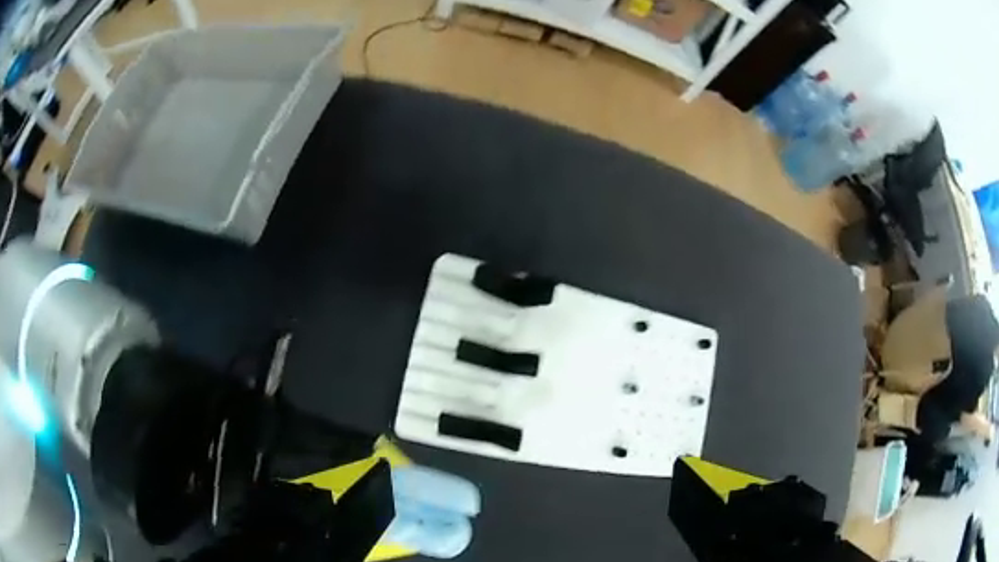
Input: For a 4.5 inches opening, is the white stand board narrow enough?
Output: No
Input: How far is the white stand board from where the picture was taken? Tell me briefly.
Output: That's 13.9 inches.
